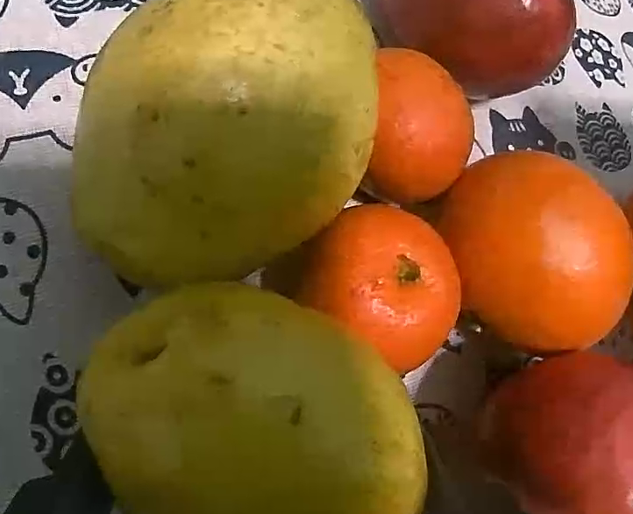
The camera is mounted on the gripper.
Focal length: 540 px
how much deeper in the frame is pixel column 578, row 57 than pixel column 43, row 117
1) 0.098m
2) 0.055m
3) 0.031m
1

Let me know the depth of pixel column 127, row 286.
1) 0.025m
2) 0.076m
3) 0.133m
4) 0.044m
3

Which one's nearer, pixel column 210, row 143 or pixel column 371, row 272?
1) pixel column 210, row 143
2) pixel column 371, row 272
1

